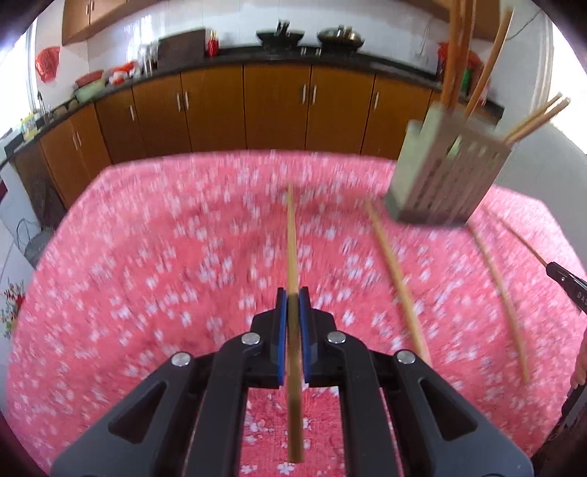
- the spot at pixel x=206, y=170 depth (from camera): 0.30 meters
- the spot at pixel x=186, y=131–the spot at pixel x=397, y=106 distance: 1.37 meters
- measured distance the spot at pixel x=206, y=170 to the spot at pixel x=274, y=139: 1.17 meters
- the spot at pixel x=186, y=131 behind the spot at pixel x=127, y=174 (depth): 0.94 meters
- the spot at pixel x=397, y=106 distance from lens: 1.14 meters
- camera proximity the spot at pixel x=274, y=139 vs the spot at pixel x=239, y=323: The spot at pixel x=239, y=323
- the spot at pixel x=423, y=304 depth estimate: 0.18 meters
